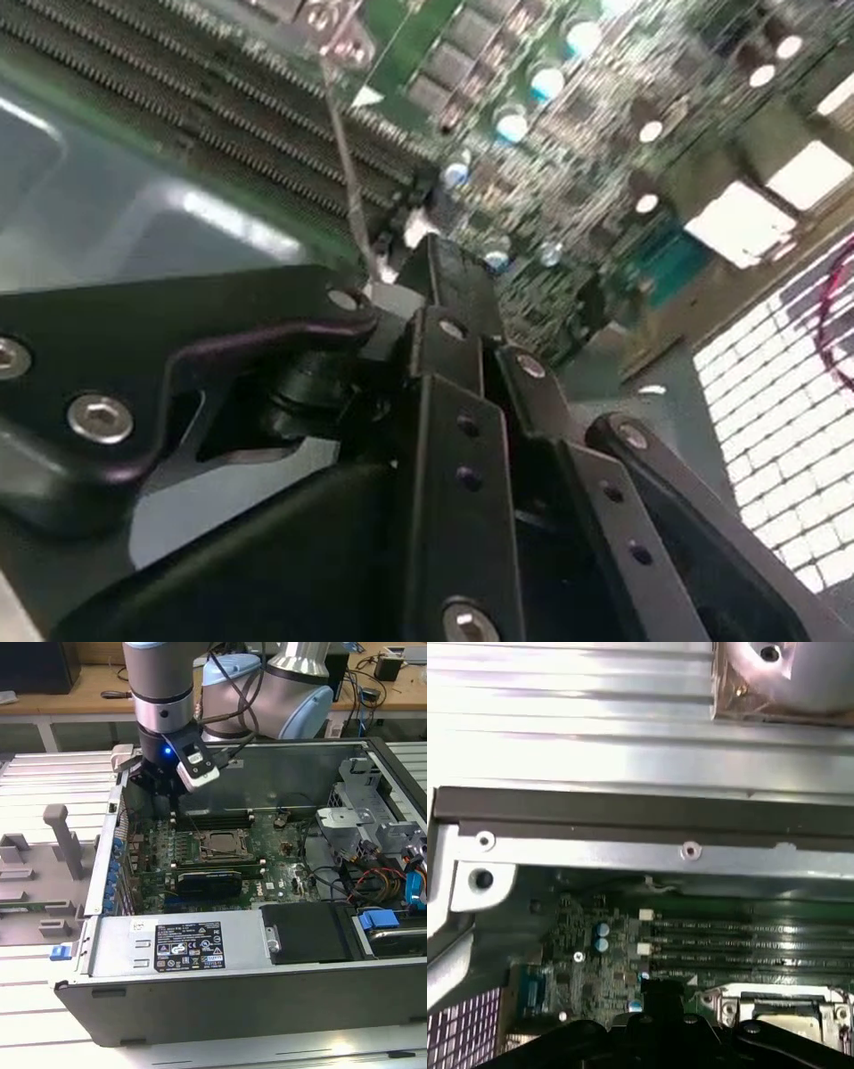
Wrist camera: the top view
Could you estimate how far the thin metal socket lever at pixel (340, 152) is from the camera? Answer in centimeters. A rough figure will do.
Somewhere near 21 cm.
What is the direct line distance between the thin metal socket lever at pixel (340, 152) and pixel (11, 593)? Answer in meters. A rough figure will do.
My estimate is 0.16 m.
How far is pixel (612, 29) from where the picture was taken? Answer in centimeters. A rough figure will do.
Looks like 18 cm.
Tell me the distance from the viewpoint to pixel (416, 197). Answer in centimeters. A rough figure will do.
Maybe 21 cm.
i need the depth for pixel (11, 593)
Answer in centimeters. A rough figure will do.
6 cm or so.
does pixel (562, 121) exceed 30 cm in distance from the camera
no
